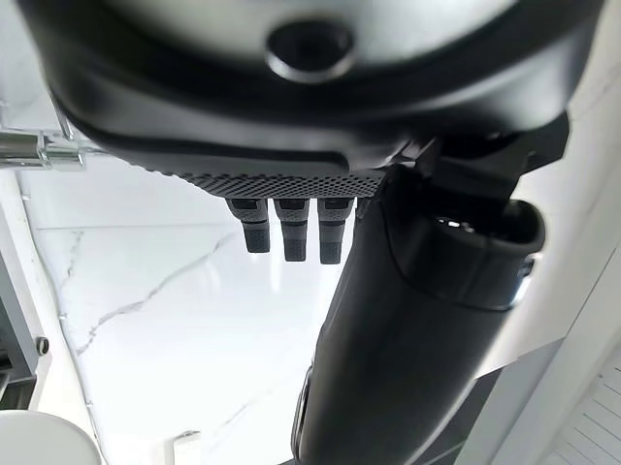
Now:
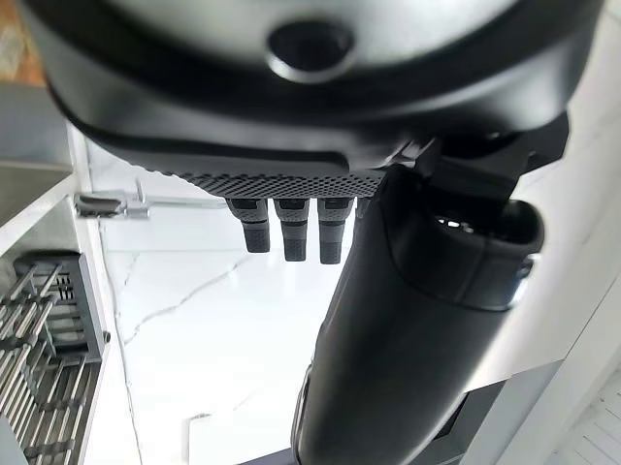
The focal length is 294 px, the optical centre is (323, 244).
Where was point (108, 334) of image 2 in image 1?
[45, 342]
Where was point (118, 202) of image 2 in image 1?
[35, 140]
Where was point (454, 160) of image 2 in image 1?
on the gripper
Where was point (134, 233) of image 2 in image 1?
[75, 204]
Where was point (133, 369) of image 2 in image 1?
[92, 385]
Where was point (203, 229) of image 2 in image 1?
[171, 197]
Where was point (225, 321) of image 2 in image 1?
[208, 317]
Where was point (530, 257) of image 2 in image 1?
on the gripper
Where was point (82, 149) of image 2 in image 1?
out of view
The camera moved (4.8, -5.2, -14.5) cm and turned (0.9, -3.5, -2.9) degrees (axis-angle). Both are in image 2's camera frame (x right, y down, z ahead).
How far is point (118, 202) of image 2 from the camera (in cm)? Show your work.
In image 1: (35, 140)
Lens distortion: small
Without the rotation = (35, 140) rotated by (-0.9, 3.5, 2.9) degrees = (75, 138)
Parallax in y = 138 - 202 = -64 px
Pixels from centre = 138 - 244 = -106 px
Depth = (focal length * move down - pixels from centre * move ahead) / parallax = (294 * (-5.2) - (-106) * (-14.5)) / (-64) = (-1528.8 - 1537) / (-64) = -3065.8 / (-64) = 47.9 cm
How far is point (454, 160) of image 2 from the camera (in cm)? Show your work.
In image 1: it moves with the camera, so can't triangulate
Depth ≈ 5.6 cm
